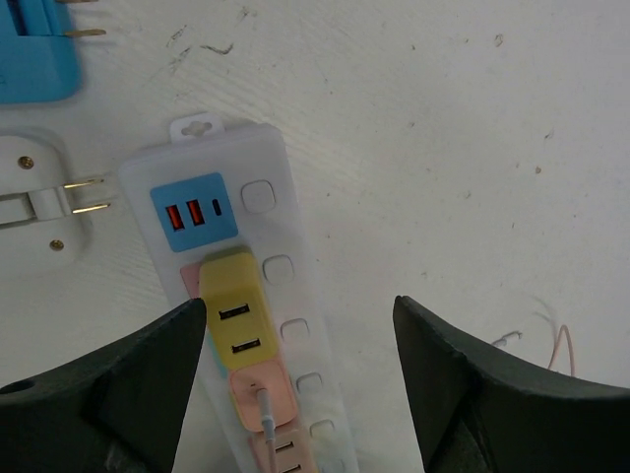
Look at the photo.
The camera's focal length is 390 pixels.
Suppose the image is rotated 180 degrees. Which of the peach plug at (282, 392) or the loose white plug at (39, 211) would end up nearer the bottom edge? Return JSON. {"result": "the loose white plug"}
Sweeping the loose white plug at (39, 211) farther from the yellow plug at (237, 315): fingers go on which side of the loose white plug at (39, 211), right or left, in the camera view? Return JSON. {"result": "right"}
Turned upside down, would this picture show the loose blue plug at (30, 50) on the gripper's left? Return JSON. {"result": "no"}
To keep the loose blue plug at (30, 50) from colliding with the yellow plug at (237, 315), which sideways direction in the image should it not be moved, left or right? Return JSON. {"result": "right"}
Which of the loose blue plug at (30, 50) or the loose white plug at (39, 211) would a wiper moving upward from the image's bottom border reach sooner? Return JSON. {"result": "the loose white plug"}
If you average the pixel positions of the peach plug at (282, 392) and the loose white plug at (39, 211), is the result to the left or right of the peach plug at (282, 392)? Return JSON. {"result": "left"}
